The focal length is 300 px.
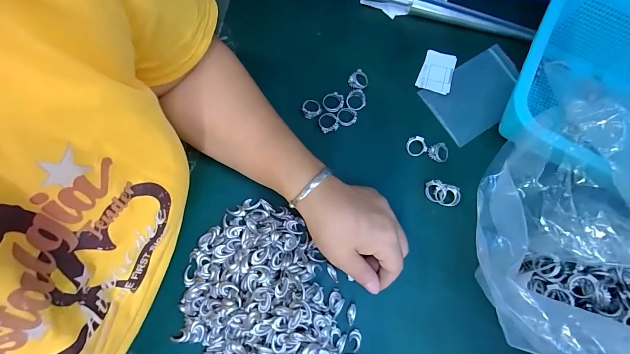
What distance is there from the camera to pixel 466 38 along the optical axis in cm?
36.5

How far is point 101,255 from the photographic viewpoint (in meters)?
0.20

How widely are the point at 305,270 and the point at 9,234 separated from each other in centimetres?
21.9

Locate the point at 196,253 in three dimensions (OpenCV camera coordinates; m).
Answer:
(-0.117, 0.075, 0.301)

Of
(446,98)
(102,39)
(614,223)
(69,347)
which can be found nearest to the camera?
(102,39)

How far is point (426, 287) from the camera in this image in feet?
1.02

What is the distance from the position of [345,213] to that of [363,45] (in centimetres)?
22.4

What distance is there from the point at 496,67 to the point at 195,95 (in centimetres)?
34.1

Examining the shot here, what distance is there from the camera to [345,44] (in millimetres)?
371

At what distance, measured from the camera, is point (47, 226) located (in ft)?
0.53

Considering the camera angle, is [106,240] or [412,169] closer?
[106,240]

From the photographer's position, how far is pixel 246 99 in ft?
0.91

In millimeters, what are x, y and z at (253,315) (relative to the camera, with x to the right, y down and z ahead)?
(-54, 122, 268)

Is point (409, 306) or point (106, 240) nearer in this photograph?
point (106, 240)

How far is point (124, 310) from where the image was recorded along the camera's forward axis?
0.22 metres

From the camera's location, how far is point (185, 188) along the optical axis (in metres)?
0.25

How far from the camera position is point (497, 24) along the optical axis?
0.36 m

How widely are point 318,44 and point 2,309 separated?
35.9cm

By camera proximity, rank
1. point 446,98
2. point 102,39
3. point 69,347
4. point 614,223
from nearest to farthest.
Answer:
point 102,39 < point 69,347 < point 614,223 < point 446,98

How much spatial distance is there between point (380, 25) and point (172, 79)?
0.26m

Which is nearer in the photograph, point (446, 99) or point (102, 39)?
point (102, 39)

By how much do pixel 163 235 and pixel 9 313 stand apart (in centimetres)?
9.4

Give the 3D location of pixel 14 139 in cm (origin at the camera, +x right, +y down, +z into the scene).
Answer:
(-13.1, -1.6, 13.3)
